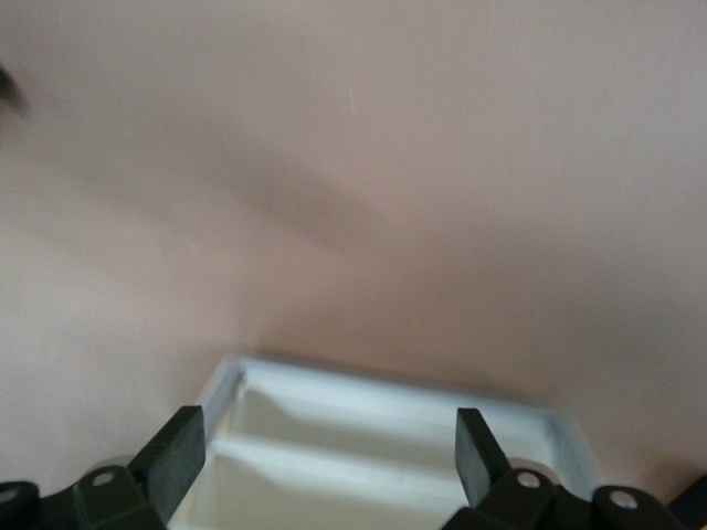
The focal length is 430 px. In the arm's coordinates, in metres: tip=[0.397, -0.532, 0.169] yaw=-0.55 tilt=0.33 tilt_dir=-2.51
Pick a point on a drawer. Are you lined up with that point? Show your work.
Drawer: pixel (386, 387)
Going straight down, the gripper lands at: (371, 263)
Gap right in the picture ~ 0.012 m
Gap up in the picture ~ -0.110 m
Picture right, in the arm's axes = (cos(yaw), sin(yaw)) = (cos(-0.55), sin(-0.55)) = (0.853, -0.523)
Picture up, in the arm's axes = (-sin(yaw), cos(yaw)) = (0.523, 0.853)
Move = gap right * picture right + gap up * picture up = 0.012 * (0.853, -0.523) + (-0.110) * (0.523, 0.853) = (-0.047, -0.100) m
Target = tip + move = (0.397, -0.532) + (-0.047, -0.100) = (0.350, -0.632) m
Length of the move = sqrt((-0.047)**2 + (-0.100)**2) = 0.110 m
Lined up (within 0.02 m)? 0.110 >= 0.02, so no
